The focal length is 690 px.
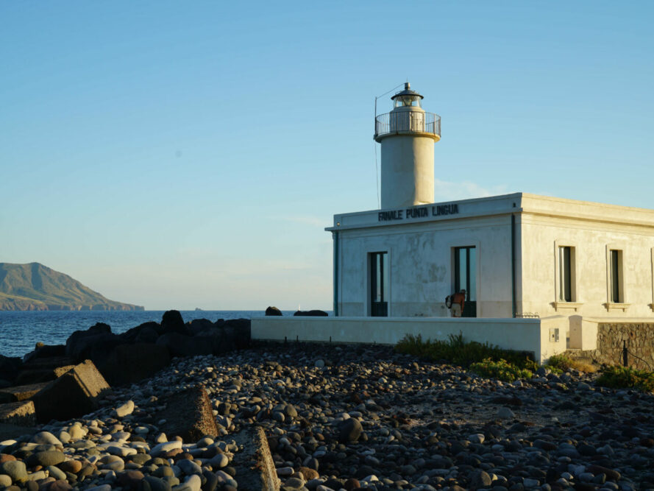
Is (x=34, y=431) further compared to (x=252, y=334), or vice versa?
(x=252, y=334)

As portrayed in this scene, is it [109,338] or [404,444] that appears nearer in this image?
[404,444]

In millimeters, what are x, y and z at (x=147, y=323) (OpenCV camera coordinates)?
(-6404, 2783, 24646)

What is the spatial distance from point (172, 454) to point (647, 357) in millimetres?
15495

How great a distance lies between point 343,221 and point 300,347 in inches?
242

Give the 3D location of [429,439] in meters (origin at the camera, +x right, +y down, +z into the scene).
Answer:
(1.33, 2.53, 8.97)

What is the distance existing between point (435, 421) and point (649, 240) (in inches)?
605

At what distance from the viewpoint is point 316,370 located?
1489 centimetres

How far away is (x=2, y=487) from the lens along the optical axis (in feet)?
18.3

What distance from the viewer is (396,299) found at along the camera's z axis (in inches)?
859

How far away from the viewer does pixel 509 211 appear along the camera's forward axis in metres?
18.8

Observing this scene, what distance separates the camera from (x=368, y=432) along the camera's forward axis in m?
9.53

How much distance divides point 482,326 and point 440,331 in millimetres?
1157

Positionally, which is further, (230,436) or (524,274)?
(524,274)

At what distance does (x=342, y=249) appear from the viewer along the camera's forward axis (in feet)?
77.4

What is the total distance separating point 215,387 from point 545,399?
19.3 feet

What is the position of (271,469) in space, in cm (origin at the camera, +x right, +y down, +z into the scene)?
(-55, 221, 683)

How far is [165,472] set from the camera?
587 centimetres

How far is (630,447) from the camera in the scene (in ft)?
28.7

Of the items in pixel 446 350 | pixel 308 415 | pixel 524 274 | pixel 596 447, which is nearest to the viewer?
pixel 596 447

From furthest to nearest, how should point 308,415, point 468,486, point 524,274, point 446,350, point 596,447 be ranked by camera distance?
point 524,274 > point 446,350 > point 308,415 > point 596,447 > point 468,486

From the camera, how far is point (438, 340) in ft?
53.6

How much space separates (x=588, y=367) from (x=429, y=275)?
6.62 meters
